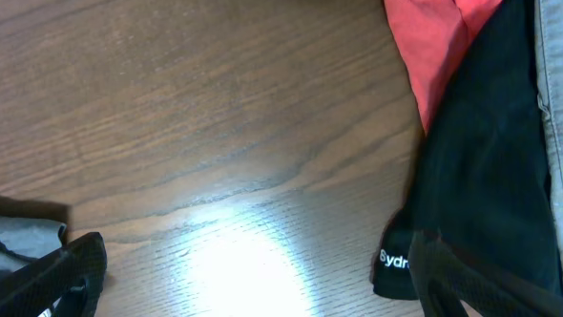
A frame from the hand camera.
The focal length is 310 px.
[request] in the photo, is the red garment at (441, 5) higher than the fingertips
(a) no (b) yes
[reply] (b) yes
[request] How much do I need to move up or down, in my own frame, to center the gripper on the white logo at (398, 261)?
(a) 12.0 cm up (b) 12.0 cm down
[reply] (b) 12.0 cm down
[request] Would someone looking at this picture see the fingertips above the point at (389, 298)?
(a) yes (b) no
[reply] (a) yes
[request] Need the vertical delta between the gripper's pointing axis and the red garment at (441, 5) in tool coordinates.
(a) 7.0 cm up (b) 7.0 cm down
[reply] (a) 7.0 cm up
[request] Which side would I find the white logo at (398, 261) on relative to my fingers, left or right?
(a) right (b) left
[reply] (a) right
